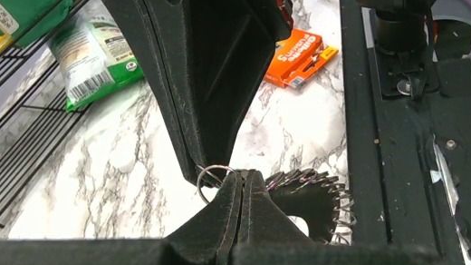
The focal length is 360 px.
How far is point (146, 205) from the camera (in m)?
0.462
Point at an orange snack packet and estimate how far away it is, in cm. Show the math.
Pixel: (302, 54)
Opposite edges: (270, 82), (321, 36)
Size in the image = sqrt((321 - 270)^2 + (82 - 36)^2) = 69 px
Physical size ≈ 10.6 cm
Depth = focal length * physical size / size in the image = 360 * 10.6 / 69 = 55.3 cm
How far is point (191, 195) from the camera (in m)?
0.451
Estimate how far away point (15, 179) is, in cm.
56.7
